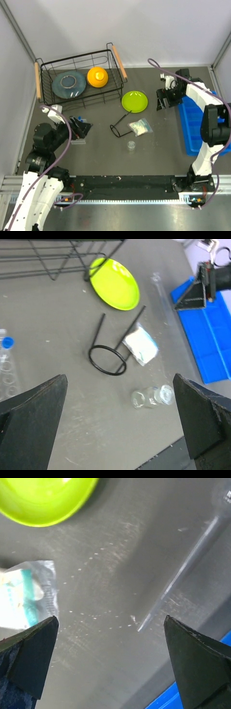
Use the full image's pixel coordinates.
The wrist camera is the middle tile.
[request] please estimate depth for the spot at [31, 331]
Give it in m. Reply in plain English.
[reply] The camera sees the spot at [31, 331] at a depth of 0.342 m.
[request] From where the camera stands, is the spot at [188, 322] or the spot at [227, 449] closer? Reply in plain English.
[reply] Out of the spot at [188, 322] and the spot at [227, 449], closest to the camera is the spot at [227, 449].
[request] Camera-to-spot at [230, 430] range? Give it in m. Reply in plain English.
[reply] In camera coordinates, the spot at [230, 430] has a depth of 0.070 m.
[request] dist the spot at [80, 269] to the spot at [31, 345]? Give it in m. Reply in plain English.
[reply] A straight line from the spot at [80, 269] to the spot at [31, 345] would be 0.231 m long.
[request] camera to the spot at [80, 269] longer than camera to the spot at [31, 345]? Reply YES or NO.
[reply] YES
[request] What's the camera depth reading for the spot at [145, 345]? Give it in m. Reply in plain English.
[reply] Measured from the camera, the spot at [145, 345] is 0.442 m away.
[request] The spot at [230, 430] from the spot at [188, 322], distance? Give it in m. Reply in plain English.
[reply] A straight line from the spot at [230, 430] to the spot at [188, 322] would be 0.597 m long.
